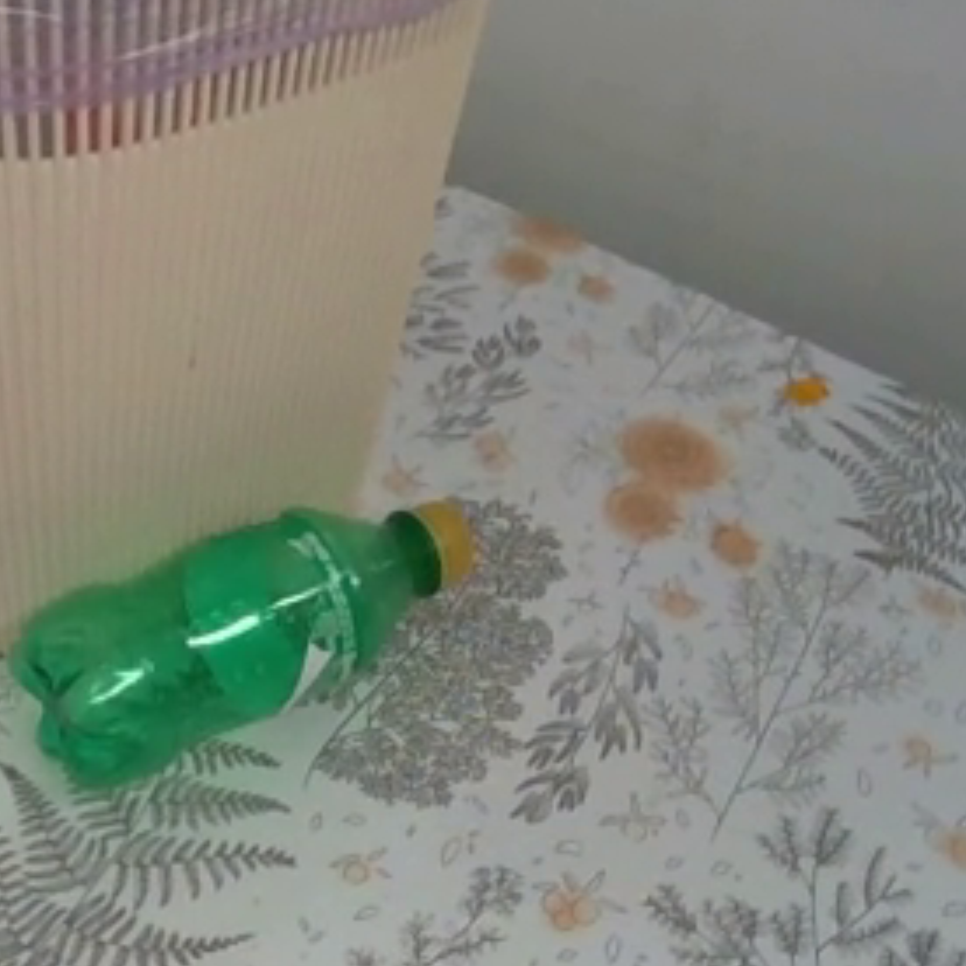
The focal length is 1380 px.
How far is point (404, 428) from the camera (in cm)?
58.1
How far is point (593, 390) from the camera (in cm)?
61.0
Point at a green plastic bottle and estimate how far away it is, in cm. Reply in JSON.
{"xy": [257, 617], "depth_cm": 42.7}
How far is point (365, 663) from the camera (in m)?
0.453
